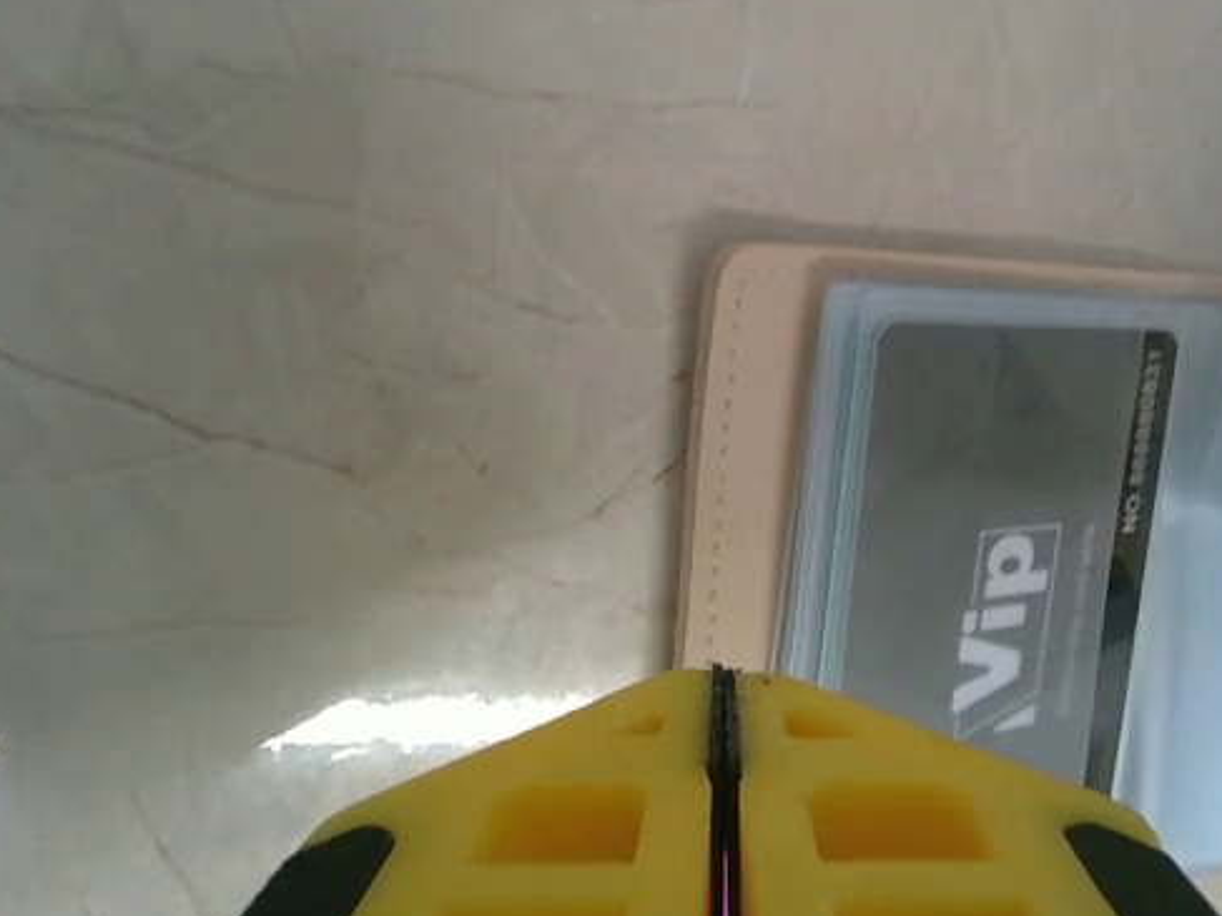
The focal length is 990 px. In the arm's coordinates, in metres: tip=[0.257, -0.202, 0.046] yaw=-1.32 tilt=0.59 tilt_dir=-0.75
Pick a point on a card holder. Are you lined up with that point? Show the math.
Card holder: at (738, 475)
Where the gripper would land: (604, 615)
Gap right in the image ≈ 0.017 m
Gap up in the image ≈ 0.015 m
Image right, in the arm's axes = (cos(yaw), sin(yaw)) = (cos(-1.32), sin(-1.32)) = (0.248, -0.969)
Image up, in the arm's axes = (-sin(yaw), cos(yaw)) = (0.969, 0.248)
Move = gap right × image right + gap up × image up = 0.017 × (0.248, -0.969) + 0.015 × (0.969, 0.248) = (0.019, -0.013) m
New position = tip + move = (0.257, -0.202) + (0.019, -0.013) = (0.276, -0.215) m
Distance to move = √(0.019² + (-0.013)²) = 0.023 m
Lined up (within 0.02 m)? 0.023 ≥ 0.02, so no
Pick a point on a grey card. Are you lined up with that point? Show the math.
Grey card: at (1009, 525)
Where the gripper would land: (604, 615)
Gap right in the image ≈ 0.057 m
Gap up in the image ≈ 0.004 m
Image right, in the arm's axes = (cos(yaw), sin(yaw)) = (cos(-1.32), sin(-1.32)) = (0.248, -0.969)
Image up, in the arm's axes = (-sin(yaw), cos(yaw)) = (0.969, 0.248)
Move = gap right × image right + gap up × image up = 0.057 × (0.248, -0.969) + 0.004 × (0.969, 0.248) = (0.018, -0.054) m
New position = tip + move = (0.257, -0.202) + (0.018, -0.054) = (0.275, -0.256) m
Distance to move = √(0.018² + (-0.054)²) = 0.057 m
Lined up (within 0.02 m)? 0.057 ≥ 0.02, so no
